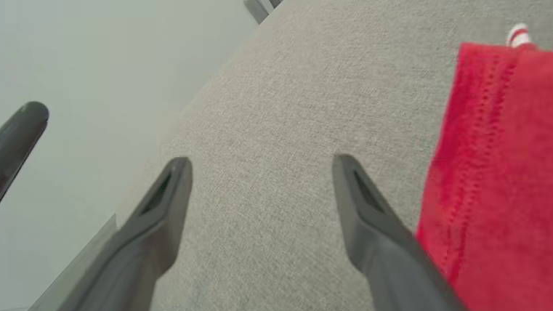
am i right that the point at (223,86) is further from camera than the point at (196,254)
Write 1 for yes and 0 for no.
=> 1
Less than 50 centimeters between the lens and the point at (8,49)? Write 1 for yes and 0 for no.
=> 0
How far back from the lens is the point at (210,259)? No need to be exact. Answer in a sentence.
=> The point at (210,259) is at a depth of 28 centimeters.
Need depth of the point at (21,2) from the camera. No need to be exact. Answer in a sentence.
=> In this image, the depth of the point at (21,2) is roughly 63 centimeters.
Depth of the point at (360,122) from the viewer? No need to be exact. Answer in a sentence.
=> The image puts the point at (360,122) at a depth of 28 centimeters.
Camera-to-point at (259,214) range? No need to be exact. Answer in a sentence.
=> The depth of the point at (259,214) is 28 centimeters.
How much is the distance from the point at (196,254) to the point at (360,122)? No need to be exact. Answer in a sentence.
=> From the point at (196,254) to the point at (360,122) it is 17 centimeters.
